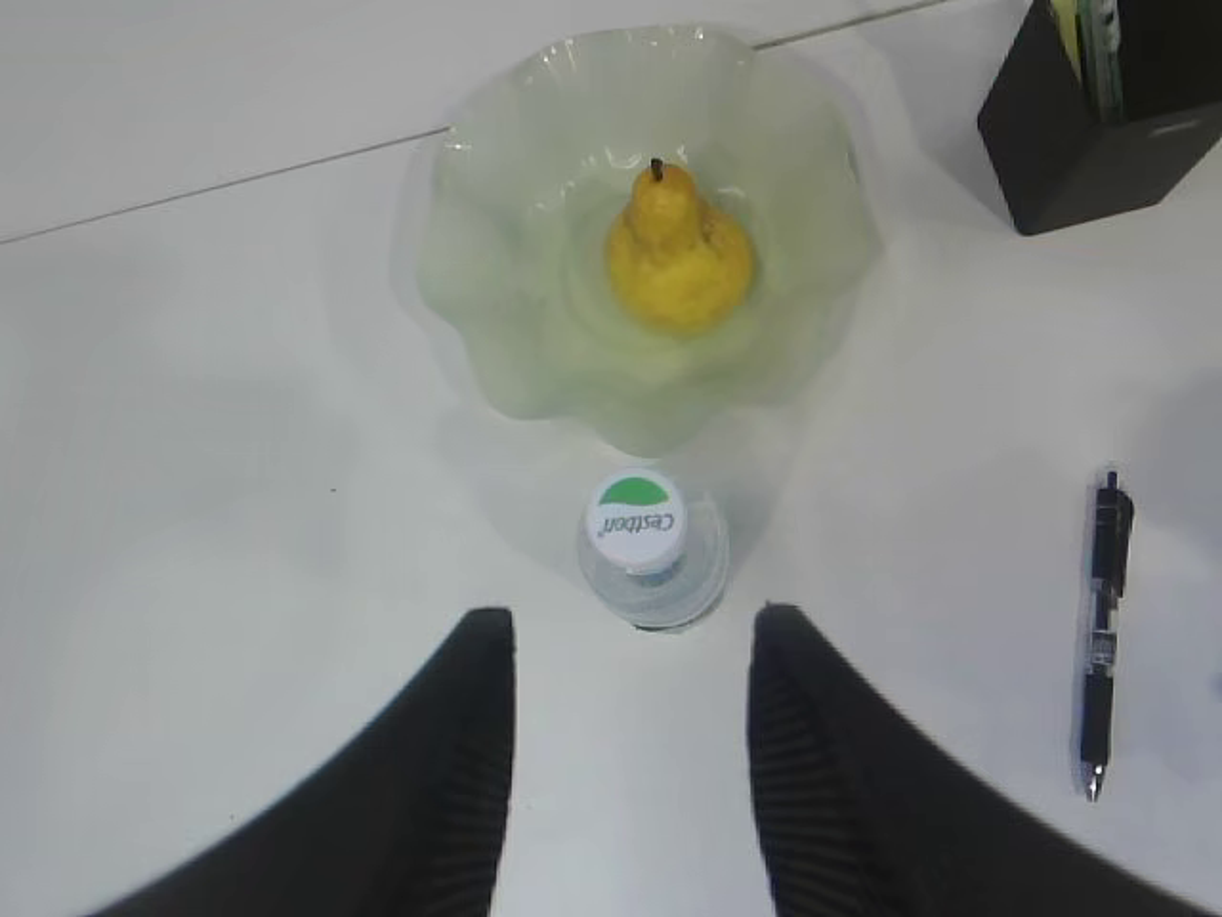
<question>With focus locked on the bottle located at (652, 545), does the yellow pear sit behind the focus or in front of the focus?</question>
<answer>behind the focus</answer>
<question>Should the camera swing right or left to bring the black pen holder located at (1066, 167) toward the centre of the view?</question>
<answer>right</answer>
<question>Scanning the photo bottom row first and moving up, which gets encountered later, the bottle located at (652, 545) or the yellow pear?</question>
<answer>the yellow pear</answer>
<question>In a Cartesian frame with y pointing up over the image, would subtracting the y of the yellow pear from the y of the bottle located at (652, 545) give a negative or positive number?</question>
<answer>negative</answer>
